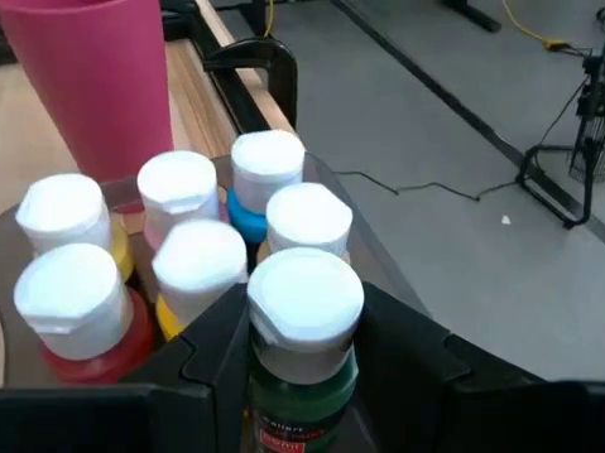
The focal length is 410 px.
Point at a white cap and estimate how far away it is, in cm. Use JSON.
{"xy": [72, 300], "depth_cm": 10.7}
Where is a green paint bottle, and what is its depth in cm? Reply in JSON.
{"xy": [305, 288], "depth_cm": 9.4}
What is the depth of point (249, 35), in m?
2.32
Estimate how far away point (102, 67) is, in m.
0.19
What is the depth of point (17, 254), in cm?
15.1
